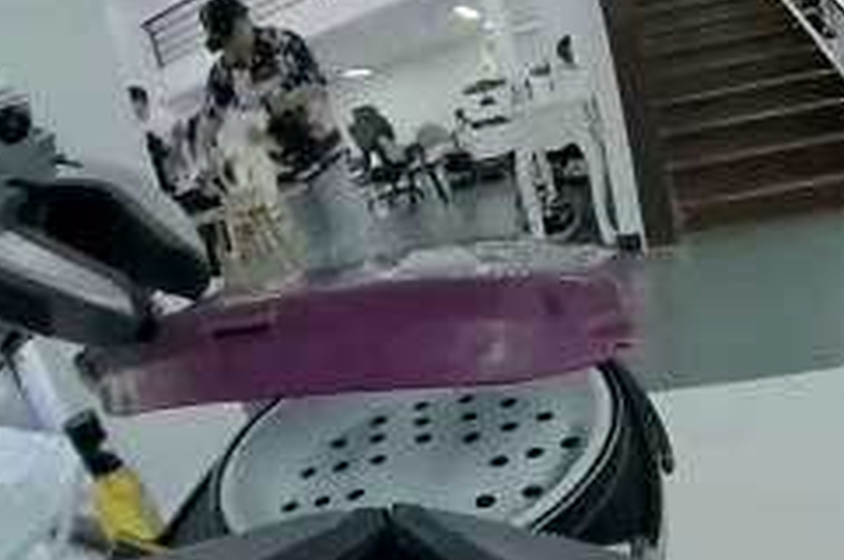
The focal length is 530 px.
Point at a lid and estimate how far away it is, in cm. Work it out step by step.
Position in the image: (509, 313)
Endpoints: (348, 272), (360, 391)
Size in pixels = √((360 - 348)² + (391 - 272)²) = 120 px
Actual size ≈ 3.8 cm
Distance = focal length × actual size / size in pixels = 530 × 3.8 / 120 = 16.8 cm
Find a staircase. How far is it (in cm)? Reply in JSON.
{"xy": [765, 131], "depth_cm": 245.7}
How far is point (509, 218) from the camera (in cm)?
386.0
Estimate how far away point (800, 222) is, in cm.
208.5
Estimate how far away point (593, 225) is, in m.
2.887
